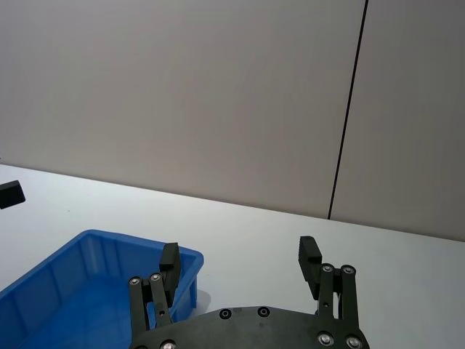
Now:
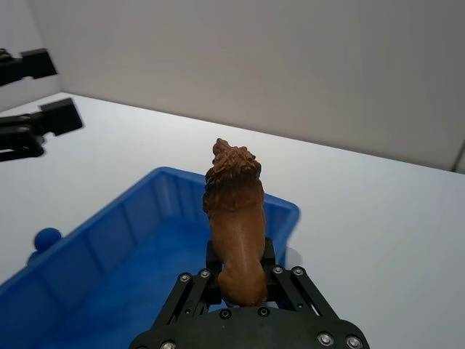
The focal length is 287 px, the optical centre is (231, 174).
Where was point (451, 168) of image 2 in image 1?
[327, 216]
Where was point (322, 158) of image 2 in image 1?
[231, 214]
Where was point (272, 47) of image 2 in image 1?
[186, 127]
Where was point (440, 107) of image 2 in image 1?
[310, 172]
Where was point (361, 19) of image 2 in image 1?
[249, 111]
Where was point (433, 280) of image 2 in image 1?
[308, 302]
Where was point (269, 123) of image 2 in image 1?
[187, 187]
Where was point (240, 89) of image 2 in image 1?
[162, 159]
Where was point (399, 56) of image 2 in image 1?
[277, 136]
